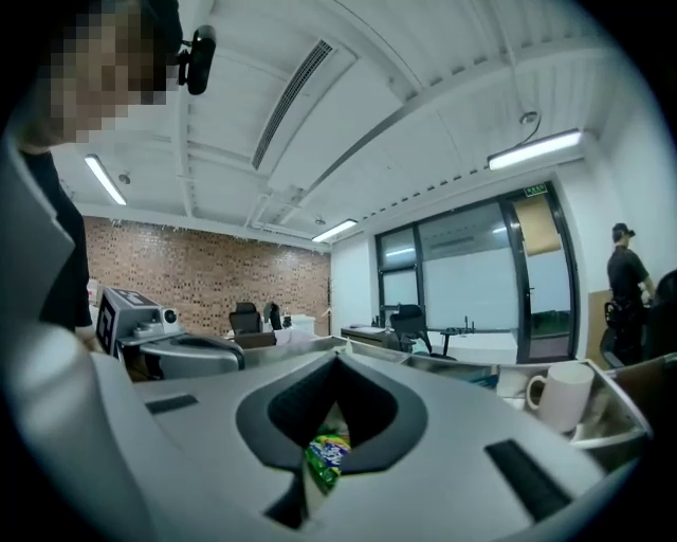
<question>camera to the surface at (427, 245) distance pls
I need it in feet. Just the number.</question>
<answer>8.9</answer>
<question>Please report the distance between the lens and the surface at (254, 196). I need it in feet. Just the number.</question>
<answer>7.6</answer>
<question>Tell me whether the surface at (357, 154) is closer to the camera than the surface at (459, 277). (Y/N)</question>
<answer>Y</answer>
<question>Which is farther from the spot the photo was taken from, the surface at (445, 248) or the surface at (453, 369)?</question>
<answer>surface at (445, 248)</answer>
<question>Estimate the camera's range to the surface at (315, 155). I need it in feet. Just the number.</question>
<answer>4.6</answer>
